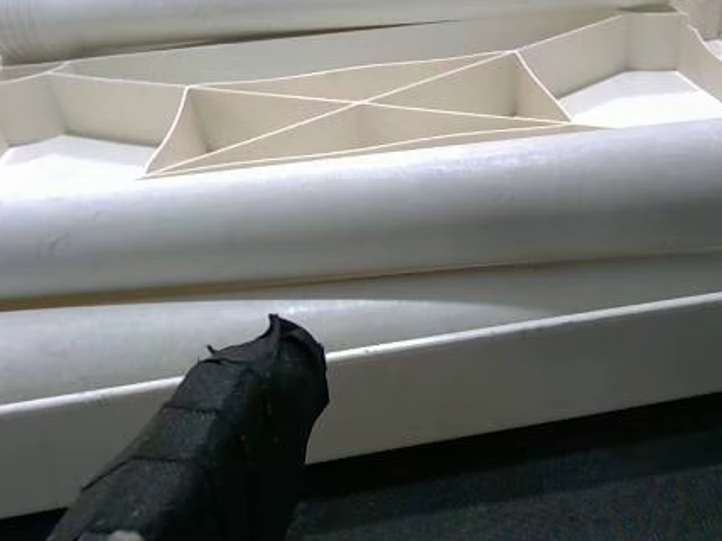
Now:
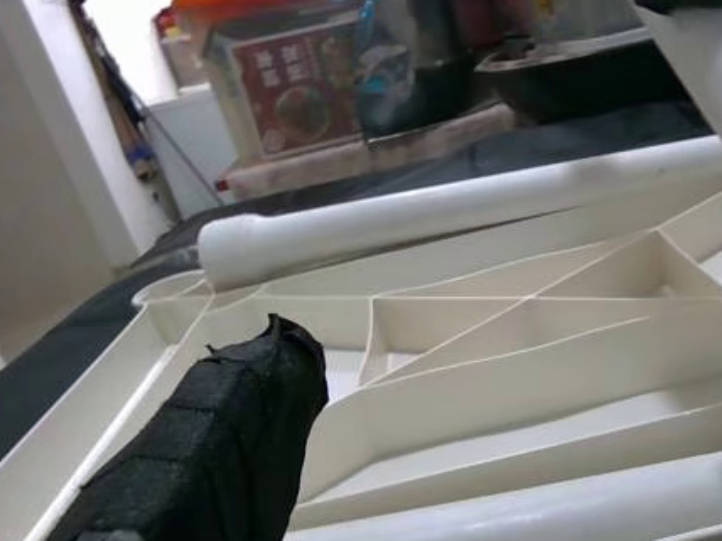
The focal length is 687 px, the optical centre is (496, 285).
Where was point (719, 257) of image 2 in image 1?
[579, 94]
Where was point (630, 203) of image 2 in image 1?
[494, 23]
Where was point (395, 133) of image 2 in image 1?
out of view
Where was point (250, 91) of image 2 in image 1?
out of view
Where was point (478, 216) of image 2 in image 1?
[326, 15]
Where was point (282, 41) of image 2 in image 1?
out of view
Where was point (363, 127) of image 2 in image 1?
out of view
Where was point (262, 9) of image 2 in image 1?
out of view
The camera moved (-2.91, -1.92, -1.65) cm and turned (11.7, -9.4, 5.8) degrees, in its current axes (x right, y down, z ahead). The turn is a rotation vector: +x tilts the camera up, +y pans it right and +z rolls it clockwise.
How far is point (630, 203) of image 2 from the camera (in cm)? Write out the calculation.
Same point in image 1: (494, 23)
Lens distortion: small
With the camera's turn undone = (494, 23) rotated by (-11.7, 9.4, -5.8) degrees = (586, 168)
Shift in x = 586 − 630 = -44 px
Pixels from centre = 586 − 496 = 90 px
Depth = (focal length × move right − pixels from centre × move ahead) / shift = (687 × (-2.91) − 90 × (-1.65)) / (-44) = (-1999.17 − (-148.5)) / (-44) = -1850.67 / (-44) = 42.1 cm
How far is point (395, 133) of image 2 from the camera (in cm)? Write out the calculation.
Same point in image 1: out of view, so can't triangulate
Estimated depth ≈ 107.4 cm
